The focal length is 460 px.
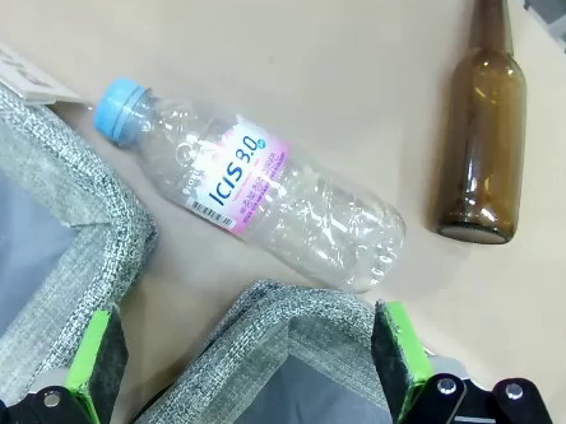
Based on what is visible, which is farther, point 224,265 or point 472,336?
point 472,336

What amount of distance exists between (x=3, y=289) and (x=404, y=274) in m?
0.237

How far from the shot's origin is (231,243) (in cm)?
26.0

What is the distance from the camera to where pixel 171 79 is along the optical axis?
259mm

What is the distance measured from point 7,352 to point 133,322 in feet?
0.239

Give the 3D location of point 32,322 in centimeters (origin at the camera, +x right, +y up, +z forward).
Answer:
(-12.8, -5.9, 21.0)

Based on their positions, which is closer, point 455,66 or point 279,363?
point 279,363

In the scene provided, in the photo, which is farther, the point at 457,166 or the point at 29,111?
the point at 457,166

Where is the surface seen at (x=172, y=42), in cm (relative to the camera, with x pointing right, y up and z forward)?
(-6.6, 10.3, 26.1)

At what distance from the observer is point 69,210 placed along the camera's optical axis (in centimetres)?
21.3

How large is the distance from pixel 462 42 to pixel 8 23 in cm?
31.6

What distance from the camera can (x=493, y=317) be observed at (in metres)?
0.298

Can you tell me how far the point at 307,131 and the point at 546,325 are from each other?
9.26 inches

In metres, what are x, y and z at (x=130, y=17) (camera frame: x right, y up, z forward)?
(-0.092, 0.120, 0.256)

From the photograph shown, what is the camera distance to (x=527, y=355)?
0.304 meters

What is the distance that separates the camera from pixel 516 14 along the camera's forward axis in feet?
1.094

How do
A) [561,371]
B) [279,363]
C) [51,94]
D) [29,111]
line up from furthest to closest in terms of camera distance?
[561,371]
[279,363]
[51,94]
[29,111]

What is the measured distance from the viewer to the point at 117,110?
0.212m

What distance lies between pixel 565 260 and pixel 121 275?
0.328m

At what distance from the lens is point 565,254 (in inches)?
12.63

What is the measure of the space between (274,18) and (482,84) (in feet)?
0.456

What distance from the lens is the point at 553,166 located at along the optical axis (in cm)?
32.5

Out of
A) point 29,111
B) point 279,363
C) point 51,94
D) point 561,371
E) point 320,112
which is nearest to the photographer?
point 29,111
